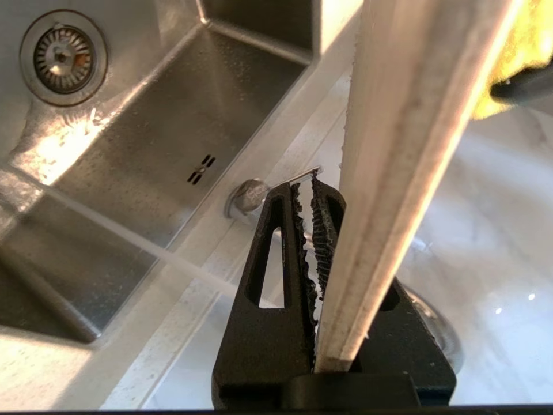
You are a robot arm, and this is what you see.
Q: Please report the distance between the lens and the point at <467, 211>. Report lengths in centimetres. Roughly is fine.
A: The point at <467, 211> sits about 57 cm away.
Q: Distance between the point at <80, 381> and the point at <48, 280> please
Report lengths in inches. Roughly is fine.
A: They're about 5 in apart.
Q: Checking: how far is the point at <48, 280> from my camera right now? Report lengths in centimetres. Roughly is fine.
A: 45 cm, roughly.
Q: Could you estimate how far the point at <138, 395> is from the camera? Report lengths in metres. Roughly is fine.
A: Around 0.47 m.
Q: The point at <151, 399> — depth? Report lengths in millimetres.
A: Looks like 476 mm.
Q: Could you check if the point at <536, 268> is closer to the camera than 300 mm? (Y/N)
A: N
